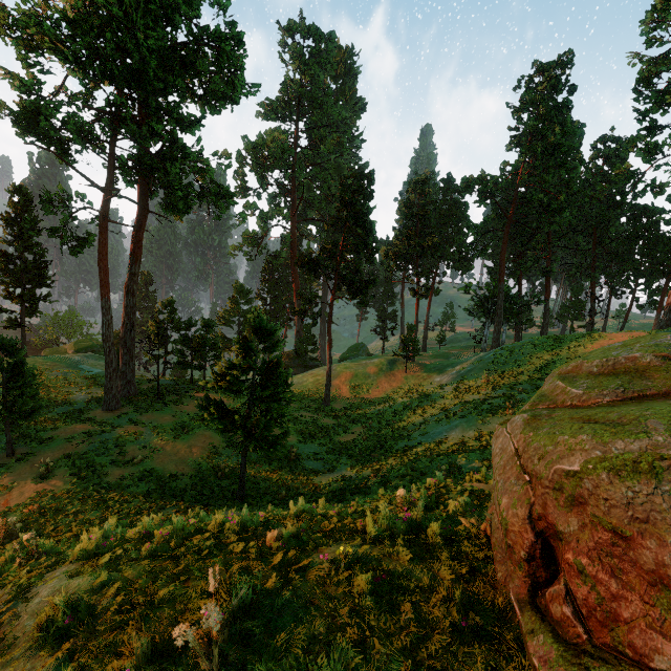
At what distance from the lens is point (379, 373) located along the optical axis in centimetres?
4144

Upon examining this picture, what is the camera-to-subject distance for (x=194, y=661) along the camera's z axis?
10.2 feet

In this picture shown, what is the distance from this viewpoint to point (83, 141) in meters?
21.5

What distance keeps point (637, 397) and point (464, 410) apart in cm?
1986

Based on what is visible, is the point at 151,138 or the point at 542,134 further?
the point at 542,134

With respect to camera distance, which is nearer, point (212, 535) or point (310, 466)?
point (212, 535)

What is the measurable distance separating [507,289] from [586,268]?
1773 cm

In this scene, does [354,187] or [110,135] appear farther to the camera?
[354,187]

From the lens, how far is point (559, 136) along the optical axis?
38.2m

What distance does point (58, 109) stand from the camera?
20.2 metres

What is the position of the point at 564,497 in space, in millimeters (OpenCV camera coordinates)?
(1750, 1237, 2562)

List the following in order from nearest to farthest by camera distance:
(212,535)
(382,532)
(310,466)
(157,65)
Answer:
(382,532)
(212,535)
(310,466)
(157,65)

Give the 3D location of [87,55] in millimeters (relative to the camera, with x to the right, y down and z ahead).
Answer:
(-14262, -16131, 19297)

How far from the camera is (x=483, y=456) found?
14.6 metres

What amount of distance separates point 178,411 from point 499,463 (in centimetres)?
2334

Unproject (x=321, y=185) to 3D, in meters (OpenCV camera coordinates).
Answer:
(-2.53, -26.92, 60.03)

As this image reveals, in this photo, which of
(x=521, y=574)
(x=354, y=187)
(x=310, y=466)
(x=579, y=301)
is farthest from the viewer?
(x=579, y=301)

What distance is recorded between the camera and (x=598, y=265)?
54.5 meters

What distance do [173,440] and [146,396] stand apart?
8313 mm

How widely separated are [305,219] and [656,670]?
202ft

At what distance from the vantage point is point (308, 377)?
43.2 meters

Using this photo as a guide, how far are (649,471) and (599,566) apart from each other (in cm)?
73

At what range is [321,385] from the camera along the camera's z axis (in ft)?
133
